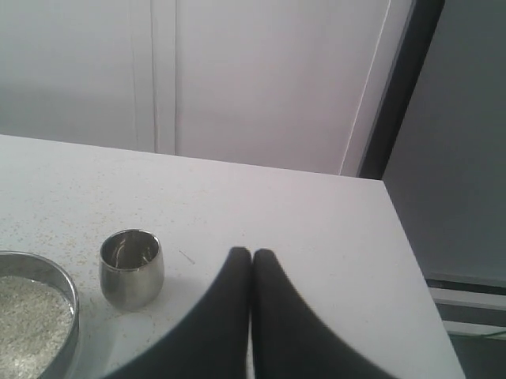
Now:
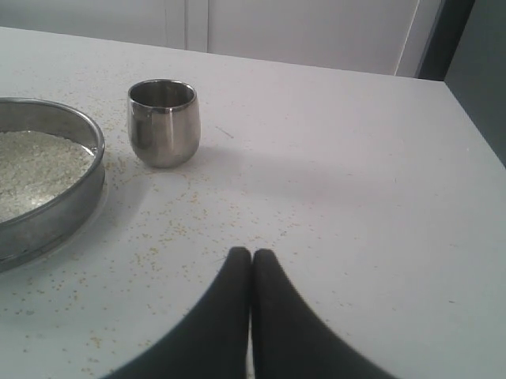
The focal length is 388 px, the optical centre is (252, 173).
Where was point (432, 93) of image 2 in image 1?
[371, 195]
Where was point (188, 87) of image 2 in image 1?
[154, 238]
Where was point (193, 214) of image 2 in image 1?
hidden
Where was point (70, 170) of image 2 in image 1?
[48, 322]
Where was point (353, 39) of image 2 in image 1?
[308, 119]
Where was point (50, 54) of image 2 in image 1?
[25, 167]
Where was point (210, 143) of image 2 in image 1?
[174, 272]
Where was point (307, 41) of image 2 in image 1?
[267, 121]
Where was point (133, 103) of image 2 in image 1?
[103, 261]
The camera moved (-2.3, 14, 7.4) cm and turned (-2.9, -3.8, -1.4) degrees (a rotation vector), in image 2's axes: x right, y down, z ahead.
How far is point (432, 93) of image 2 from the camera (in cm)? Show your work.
In image 1: (371, 195)
Lens distortion: small
Without the rotation = (371, 195) rotated by (2.9, 3.8, 1.4) degrees = (399, 179)
Parallax in y = 179 - 93 = 86 px
Pixels from centre = 179 - 173 = 6 px
Depth = (focal length * move down - pixels from centre * move ahead) / parallax = (388 * 14 - 6 * 7.4) / 86 = (5432 - 44.4) / 86 = 5387.6 / 86 = 62.6 cm
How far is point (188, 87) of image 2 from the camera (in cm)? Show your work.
In image 1: (154, 238)
Lens distortion: small
Without the rotation = (154, 238) rotated by (2.9, 3.8, 1.4) degrees = (180, 215)
Parallax in y = 215 - 87 = 128 px
Pixels from centre = 215 - 173 = 42 px
Depth = (focal length * move down - pixels from centre * move ahead) / parallax = (388 * 14 - 42 * 7.4) / 128 = (5432 - 310.8) / 128 = 5121.2 / 128 = 40.0 cm
